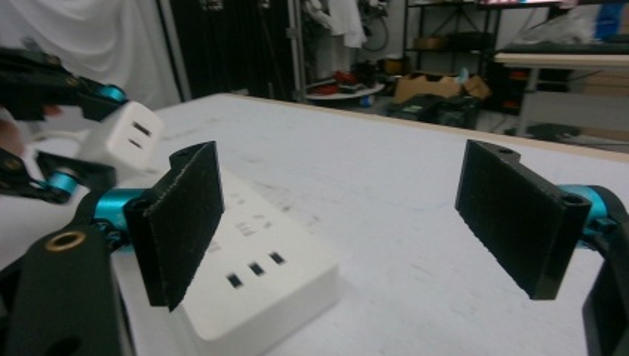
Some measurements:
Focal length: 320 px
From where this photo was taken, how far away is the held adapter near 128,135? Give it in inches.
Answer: 7.9 inches
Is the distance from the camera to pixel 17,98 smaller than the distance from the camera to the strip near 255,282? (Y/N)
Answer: N
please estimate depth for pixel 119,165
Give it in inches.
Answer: 7.6 inches
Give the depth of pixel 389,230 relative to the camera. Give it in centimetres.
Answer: 26.0 centimetres
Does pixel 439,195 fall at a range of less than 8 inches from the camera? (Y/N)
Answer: N
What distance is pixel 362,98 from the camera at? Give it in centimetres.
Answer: 300.4 centimetres
